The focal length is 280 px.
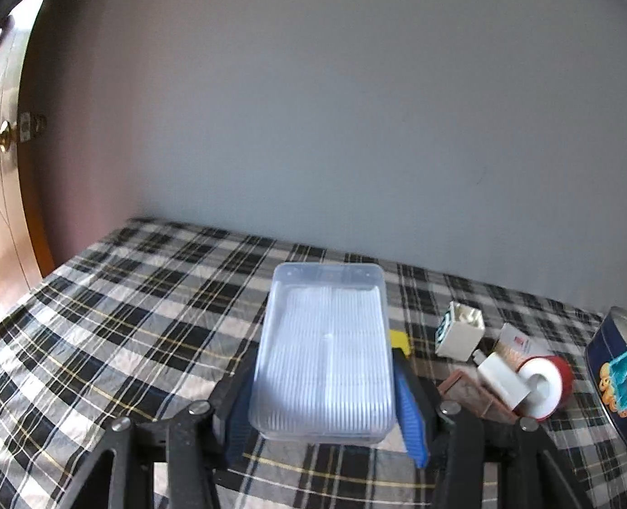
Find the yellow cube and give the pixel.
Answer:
(400, 343)

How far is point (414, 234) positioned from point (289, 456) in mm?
304

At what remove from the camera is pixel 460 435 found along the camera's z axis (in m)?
0.055

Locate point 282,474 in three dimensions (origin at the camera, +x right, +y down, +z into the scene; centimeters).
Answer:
(-1.9, 12.0, 11.8)

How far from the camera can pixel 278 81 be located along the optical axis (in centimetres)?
30.5

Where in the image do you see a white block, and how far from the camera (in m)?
(461, 335), 0.199 m

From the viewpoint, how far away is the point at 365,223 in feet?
1.180

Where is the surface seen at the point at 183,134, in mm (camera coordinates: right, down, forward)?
(-191, -180, 351)

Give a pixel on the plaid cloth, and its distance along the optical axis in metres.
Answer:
[129, 337], 0.188 metres

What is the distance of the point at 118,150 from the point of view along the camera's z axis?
0.374 metres

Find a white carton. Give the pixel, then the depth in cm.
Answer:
[517,344], 20.0 cm

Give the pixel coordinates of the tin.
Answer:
(624,392)

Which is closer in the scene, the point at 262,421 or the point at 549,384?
the point at 262,421

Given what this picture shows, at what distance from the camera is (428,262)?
1.192ft

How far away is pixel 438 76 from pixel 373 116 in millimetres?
101

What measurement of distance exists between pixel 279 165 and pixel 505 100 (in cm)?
31.3

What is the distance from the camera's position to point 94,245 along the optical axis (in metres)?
0.313

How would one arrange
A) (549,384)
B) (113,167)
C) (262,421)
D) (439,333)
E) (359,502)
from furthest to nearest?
(113,167)
(439,333)
(549,384)
(359,502)
(262,421)

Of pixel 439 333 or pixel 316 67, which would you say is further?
pixel 316 67

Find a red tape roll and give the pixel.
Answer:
[547, 385]

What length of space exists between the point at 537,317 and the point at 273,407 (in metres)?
0.390

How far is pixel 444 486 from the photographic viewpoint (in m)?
0.040

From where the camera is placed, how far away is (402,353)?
0.101 m
